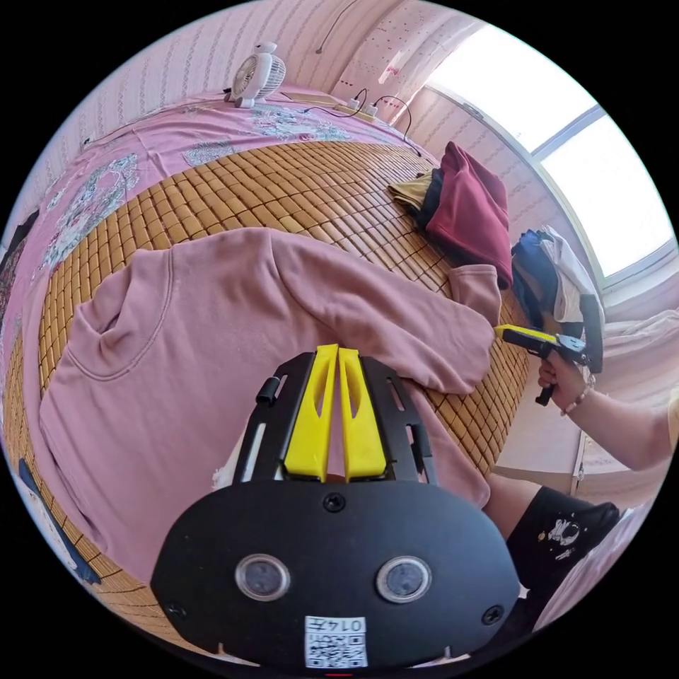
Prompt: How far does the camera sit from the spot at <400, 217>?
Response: 0.406 metres

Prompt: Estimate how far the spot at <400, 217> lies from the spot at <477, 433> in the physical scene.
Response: 0.516 metres

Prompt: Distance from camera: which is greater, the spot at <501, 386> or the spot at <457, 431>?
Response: the spot at <501, 386>

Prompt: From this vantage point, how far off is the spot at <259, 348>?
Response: 0.213 metres

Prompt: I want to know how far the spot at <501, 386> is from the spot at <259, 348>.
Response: 0.543 metres

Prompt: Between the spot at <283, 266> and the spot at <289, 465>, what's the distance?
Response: 0.241 metres

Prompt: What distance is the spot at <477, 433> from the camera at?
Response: 0.337 metres

